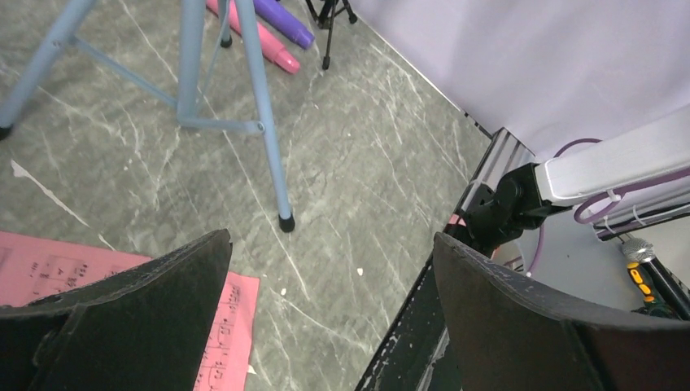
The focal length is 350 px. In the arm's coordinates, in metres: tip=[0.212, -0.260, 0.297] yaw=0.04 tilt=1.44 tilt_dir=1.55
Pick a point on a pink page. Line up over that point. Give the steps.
Pink page: at (46, 266)
Going straight down, the gripper lands at: (233, 338)
Gap right in the picture: about -0.181 m
Gap up in the picture: about 0.049 m
Picture right, in the arm's axes = (cos(yaw), sin(yaw)) = (cos(0.04), sin(0.04)) = (0.999, 0.040)
Picture up, in the arm's axes = (-sin(yaw), cos(yaw)) = (-0.040, 0.999)
Move = gap right * picture right + gap up * picture up = -0.181 * (0.999, 0.040) + 0.049 * (-0.040, 0.999) = (-0.183, 0.042) m
Target = tip + move = (0.212, -0.260) + (-0.183, 0.042) = (0.029, -0.218) m
Length of the move = sqrt((-0.183)^2 + 0.042^2) = 0.188 m
Already lined up (within 0.02 m)? 0.188 >= 0.02, so no
